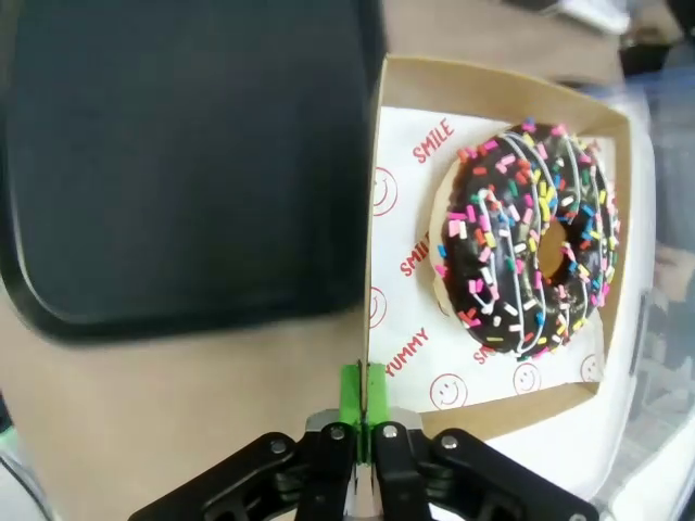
The depth of the spot at pixel 570,40 exceeds that of the spot at pixel 402,335 by 14 centimetres.
Looking at the square brown cardboard holder at 396,163 and the spot at pixel 475,446, what sits nearer the lens is the spot at pixel 475,446.
Between the spot at pixel 113,344 and the spot at pixel 532,132, the lens is nearest to the spot at pixel 532,132.
The z-distance from the camera to the spot at pixel 257,254 is 24 centimetres.
From the lens, the spot at pixel 428,99 is about 12 centimetres away.
